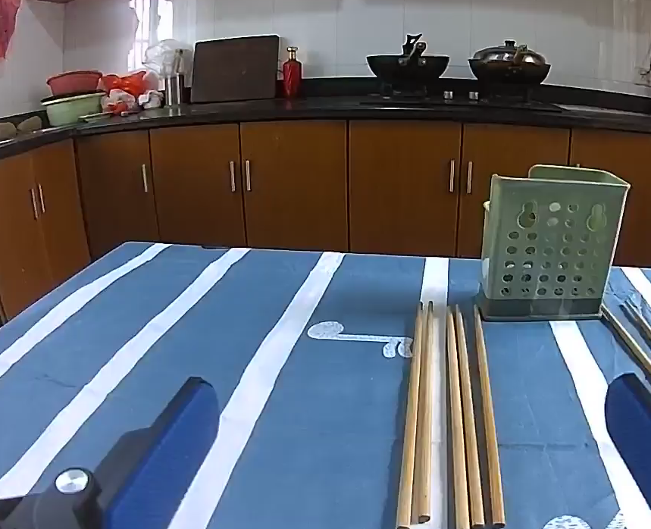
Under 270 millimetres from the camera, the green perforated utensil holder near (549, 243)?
No
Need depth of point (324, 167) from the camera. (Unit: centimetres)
151.8 centimetres
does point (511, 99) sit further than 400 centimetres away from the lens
No
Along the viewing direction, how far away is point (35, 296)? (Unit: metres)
1.478 metres
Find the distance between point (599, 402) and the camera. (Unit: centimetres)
28.7 centimetres
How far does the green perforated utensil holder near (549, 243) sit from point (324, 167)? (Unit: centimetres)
119.5 centimetres
